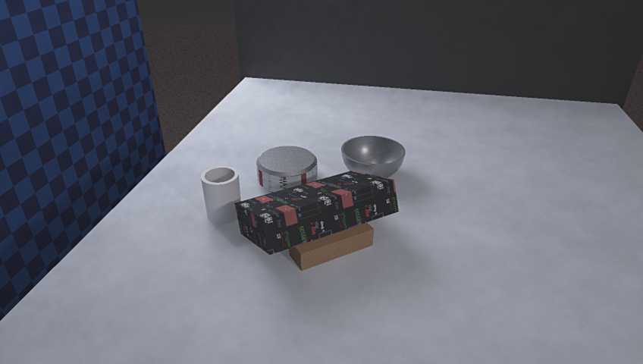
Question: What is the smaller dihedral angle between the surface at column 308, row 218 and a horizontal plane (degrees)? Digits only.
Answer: 69

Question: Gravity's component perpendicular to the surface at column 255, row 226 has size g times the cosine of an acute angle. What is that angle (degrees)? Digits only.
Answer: 90

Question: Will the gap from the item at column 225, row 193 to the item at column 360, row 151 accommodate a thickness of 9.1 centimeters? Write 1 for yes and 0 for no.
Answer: 1

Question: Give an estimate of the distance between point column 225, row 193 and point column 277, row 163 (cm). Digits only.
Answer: 10.6

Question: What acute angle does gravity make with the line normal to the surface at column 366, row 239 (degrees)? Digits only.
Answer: 90

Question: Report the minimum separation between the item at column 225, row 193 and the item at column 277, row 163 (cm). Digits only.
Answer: 4.9

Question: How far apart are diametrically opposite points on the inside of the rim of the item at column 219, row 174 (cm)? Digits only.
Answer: 3.6

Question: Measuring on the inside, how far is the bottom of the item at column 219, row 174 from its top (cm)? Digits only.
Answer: 5.5

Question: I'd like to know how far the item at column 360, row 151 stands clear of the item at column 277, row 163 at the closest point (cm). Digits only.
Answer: 3.6

